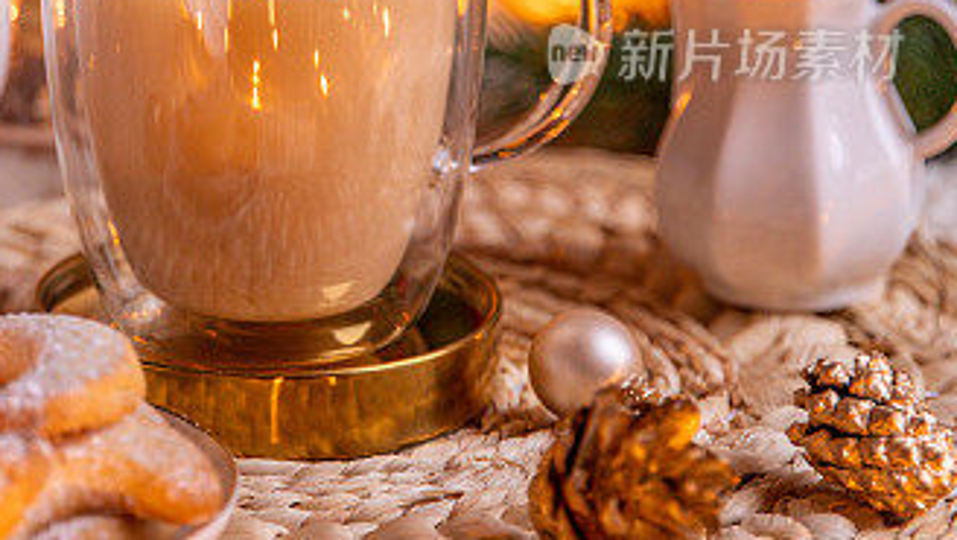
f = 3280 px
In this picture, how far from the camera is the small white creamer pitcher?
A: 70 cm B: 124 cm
A

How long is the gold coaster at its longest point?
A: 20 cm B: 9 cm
B

